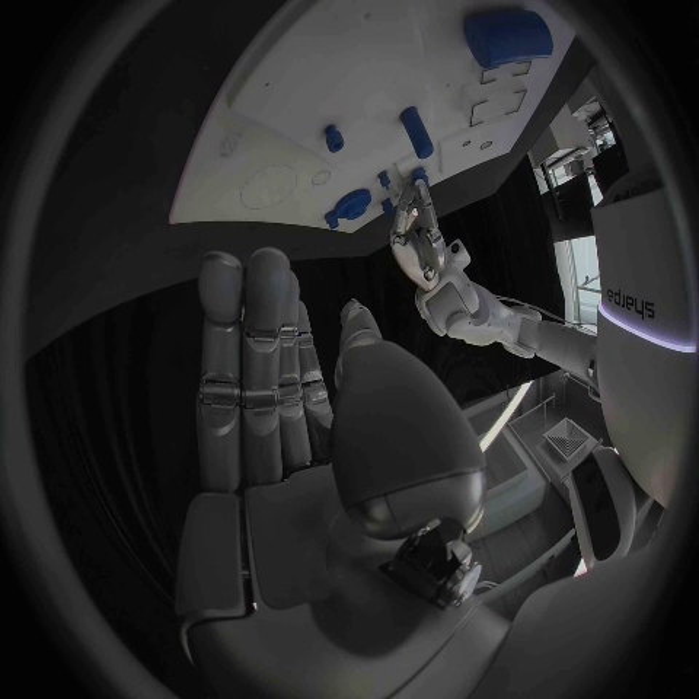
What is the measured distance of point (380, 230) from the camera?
0.553 m

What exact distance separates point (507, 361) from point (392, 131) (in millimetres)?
1718

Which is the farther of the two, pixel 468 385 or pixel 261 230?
pixel 468 385

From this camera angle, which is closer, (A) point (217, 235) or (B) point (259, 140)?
(B) point (259, 140)

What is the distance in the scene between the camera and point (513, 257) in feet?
3.622

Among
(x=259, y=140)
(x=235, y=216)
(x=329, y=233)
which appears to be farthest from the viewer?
(x=329, y=233)

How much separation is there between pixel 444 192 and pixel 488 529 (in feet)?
7.961

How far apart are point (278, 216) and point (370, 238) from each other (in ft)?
1.393

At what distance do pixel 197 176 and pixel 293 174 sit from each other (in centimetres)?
9.6

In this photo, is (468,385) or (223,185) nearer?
(223,185)

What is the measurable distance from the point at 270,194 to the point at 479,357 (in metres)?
1.641

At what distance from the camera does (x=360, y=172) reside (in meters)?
0.215

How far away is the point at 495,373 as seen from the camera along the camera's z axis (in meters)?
1.324

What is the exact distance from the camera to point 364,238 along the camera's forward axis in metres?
0.560

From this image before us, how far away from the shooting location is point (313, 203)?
0.242 meters

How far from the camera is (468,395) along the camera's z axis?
1447mm

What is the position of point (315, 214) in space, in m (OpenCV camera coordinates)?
(-0.046, -0.167, 0.276)

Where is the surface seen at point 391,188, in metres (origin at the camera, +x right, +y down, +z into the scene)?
(0.080, -0.223, 0.292)

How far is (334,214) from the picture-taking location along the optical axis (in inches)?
11.39

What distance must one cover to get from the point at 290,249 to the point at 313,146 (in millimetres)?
270

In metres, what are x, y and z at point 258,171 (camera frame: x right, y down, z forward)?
(-0.078, -0.128, 0.138)

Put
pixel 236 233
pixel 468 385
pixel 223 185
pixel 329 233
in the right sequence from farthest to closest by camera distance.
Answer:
pixel 468 385 → pixel 329 233 → pixel 236 233 → pixel 223 185

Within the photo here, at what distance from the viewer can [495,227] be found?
1152 mm
